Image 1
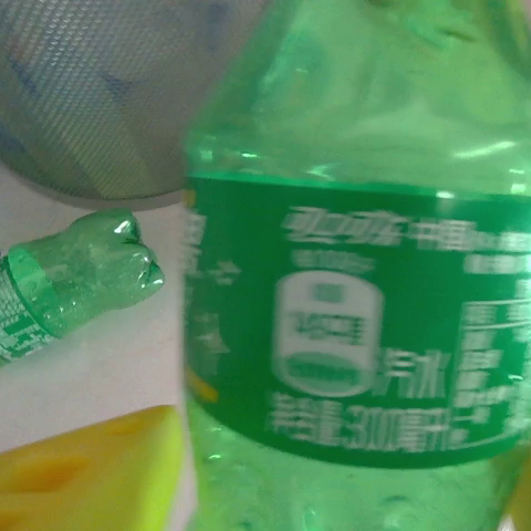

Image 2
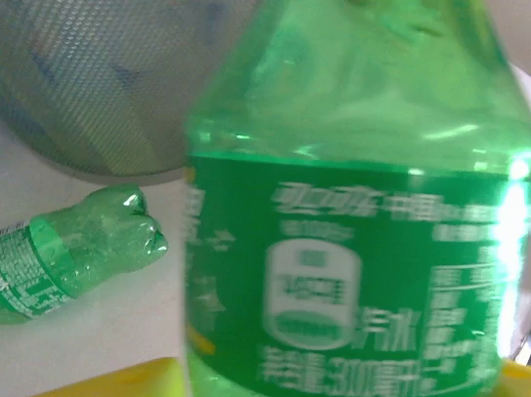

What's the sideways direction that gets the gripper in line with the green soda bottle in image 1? left
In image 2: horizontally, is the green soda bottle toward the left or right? left
